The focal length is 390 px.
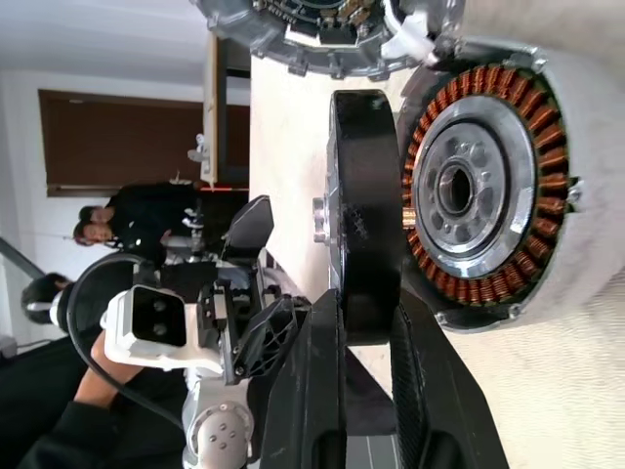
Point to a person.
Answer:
(146, 210)

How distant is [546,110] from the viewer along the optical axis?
0.094m

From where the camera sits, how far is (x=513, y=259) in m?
0.105

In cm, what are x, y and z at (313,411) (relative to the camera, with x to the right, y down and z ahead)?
(0.1, 2.8, 6.1)

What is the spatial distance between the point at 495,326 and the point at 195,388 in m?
0.227

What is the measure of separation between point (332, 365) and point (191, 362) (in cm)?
17.1

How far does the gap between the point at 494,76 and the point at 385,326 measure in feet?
0.248

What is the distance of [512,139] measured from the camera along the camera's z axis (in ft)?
0.338

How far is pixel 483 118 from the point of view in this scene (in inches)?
4.41

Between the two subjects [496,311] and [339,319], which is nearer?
[339,319]

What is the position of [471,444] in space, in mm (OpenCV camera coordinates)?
(25, 32, 57)

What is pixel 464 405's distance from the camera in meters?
0.062

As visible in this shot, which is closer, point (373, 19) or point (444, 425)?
point (444, 425)

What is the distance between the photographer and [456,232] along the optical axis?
0.124 meters

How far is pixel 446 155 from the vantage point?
0.127 m

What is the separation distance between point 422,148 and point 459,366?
90 millimetres

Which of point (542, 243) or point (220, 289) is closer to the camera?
point (542, 243)

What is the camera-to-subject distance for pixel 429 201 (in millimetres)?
136
